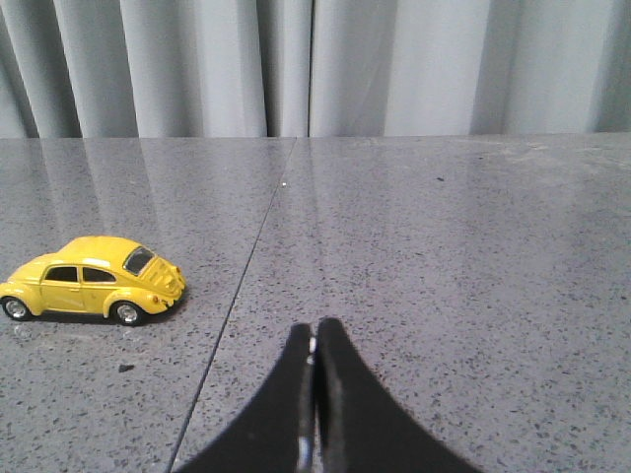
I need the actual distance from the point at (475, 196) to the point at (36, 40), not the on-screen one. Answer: 62.5 centimetres
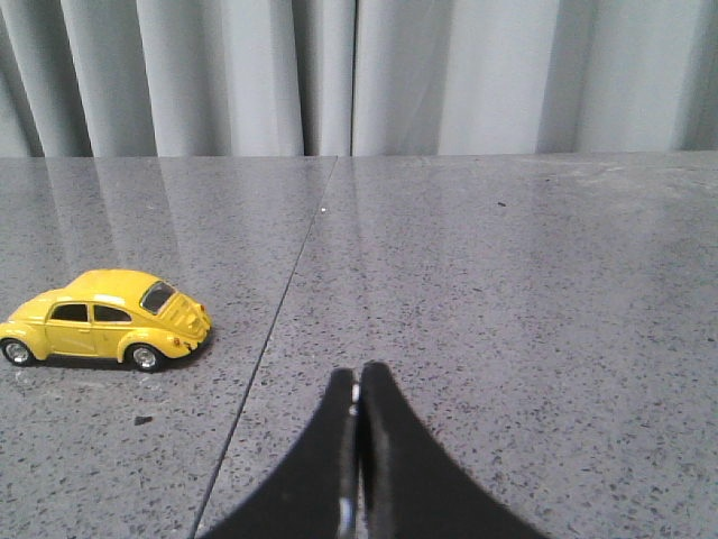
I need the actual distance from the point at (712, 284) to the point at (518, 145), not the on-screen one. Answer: 35.8 centimetres
